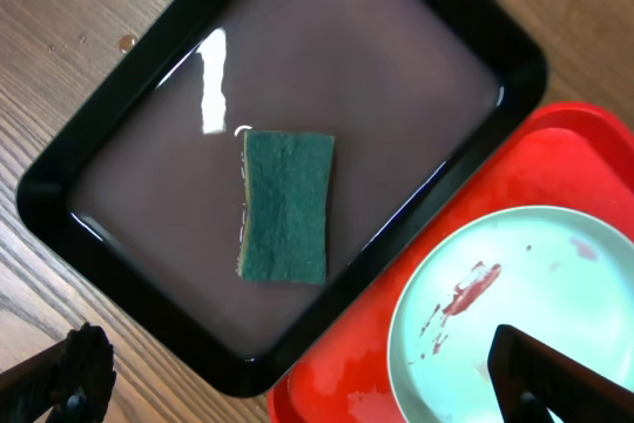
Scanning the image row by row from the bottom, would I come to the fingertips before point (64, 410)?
no
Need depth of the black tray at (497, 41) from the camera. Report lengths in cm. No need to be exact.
22
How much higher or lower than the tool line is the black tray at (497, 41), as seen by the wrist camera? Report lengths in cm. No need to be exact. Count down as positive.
-6
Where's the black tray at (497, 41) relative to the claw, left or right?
right
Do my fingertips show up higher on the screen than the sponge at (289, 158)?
no
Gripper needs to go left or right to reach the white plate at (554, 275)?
right
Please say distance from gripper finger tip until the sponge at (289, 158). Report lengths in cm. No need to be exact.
14
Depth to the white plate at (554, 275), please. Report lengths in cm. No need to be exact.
26
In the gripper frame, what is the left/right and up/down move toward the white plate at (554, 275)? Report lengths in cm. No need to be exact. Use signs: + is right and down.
[17, 8]
